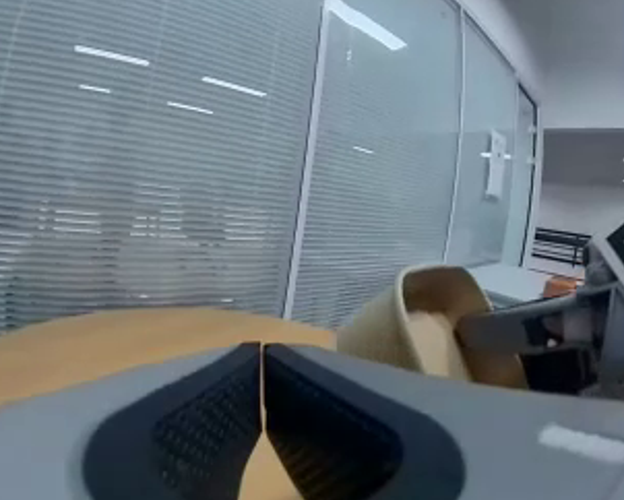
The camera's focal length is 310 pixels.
The surface at (56, 251) lies at a distance from the surface at (211, 319) of about 452 mm.
The camera is separated from the surface at (149, 350) by 607 mm.
distance from the surface at (149, 350) to the surface at (162, 67) is roughly 721 mm
The range from the camera to the surface at (162, 67) is 682 mm.
Seen from the camera, the surface at (211, 319) lies at a depth of 836 mm.
The camera is separated from the surface at (211, 106) by 803 mm.
The z-distance from the camera to the surface at (540, 106) is 2965 mm.
